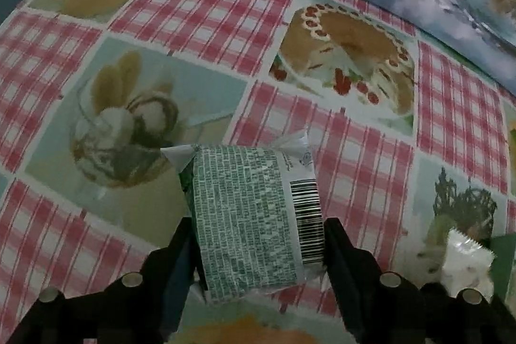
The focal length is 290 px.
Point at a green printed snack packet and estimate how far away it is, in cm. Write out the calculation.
Position in the image: (252, 200)
Endpoints: (235, 146), (266, 292)
Apparent span = √((266 - 235)² + (292 - 146)²) = 149 px
True span ≈ 5.7 cm
Distance = focal length × true span / apparent span = 290 × 5.7 / 149 = 11.1 cm
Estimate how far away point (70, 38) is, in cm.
18.2
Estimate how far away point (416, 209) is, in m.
0.173
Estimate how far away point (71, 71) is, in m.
0.172
